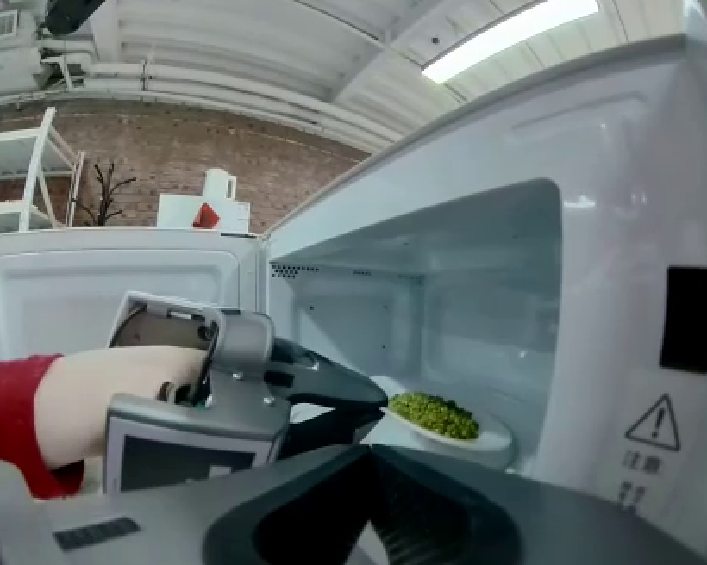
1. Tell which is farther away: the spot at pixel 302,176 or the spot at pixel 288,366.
The spot at pixel 302,176.
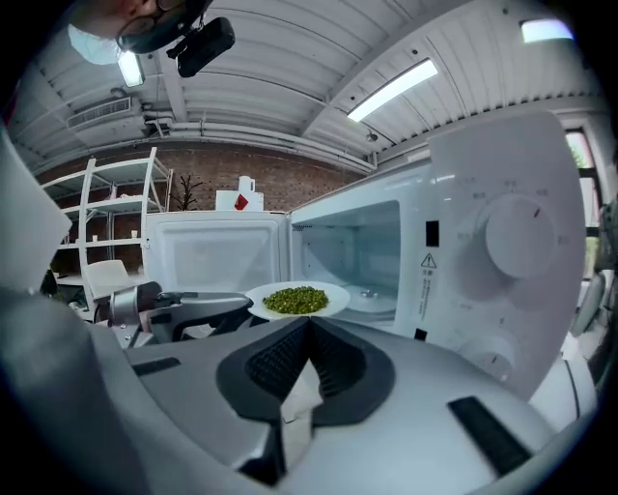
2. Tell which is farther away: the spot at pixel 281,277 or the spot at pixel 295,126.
The spot at pixel 295,126.
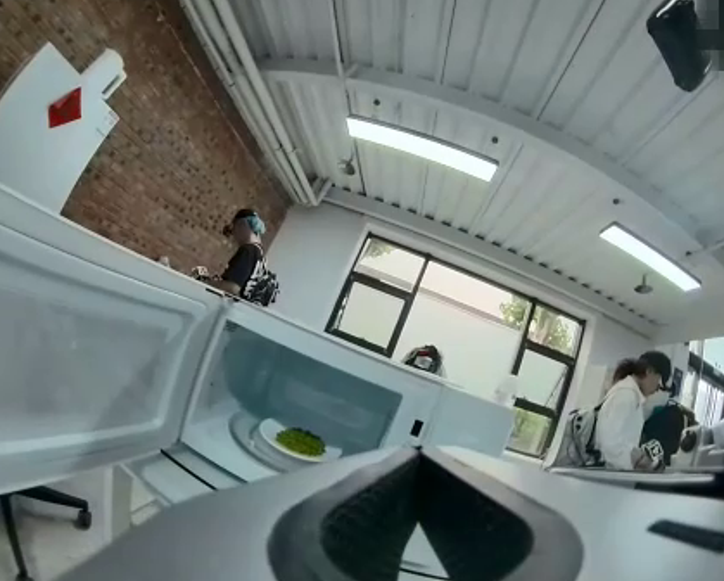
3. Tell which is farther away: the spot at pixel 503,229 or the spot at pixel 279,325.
The spot at pixel 503,229.
